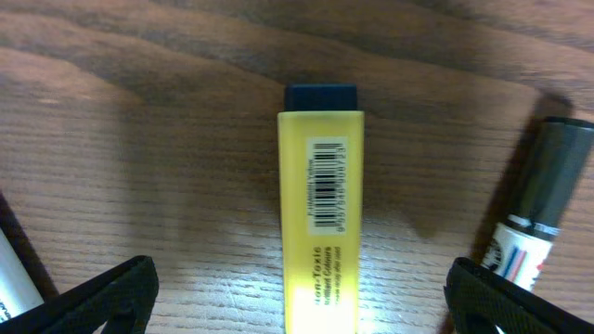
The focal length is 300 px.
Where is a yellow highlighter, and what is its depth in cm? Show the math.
Pixel: (320, 119)
Edge pixels: (281, 209), (360, 209)
Size in pixels = 360 - 281 = 79 px
Actual size ≈ 2.4 cm
Distance from the camera = focal length · actual size / size in pixels = 300 · 2.4 / 79 = 9.1 cm
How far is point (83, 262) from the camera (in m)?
0.112
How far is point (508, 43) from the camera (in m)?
0.098
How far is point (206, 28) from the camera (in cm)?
9.7
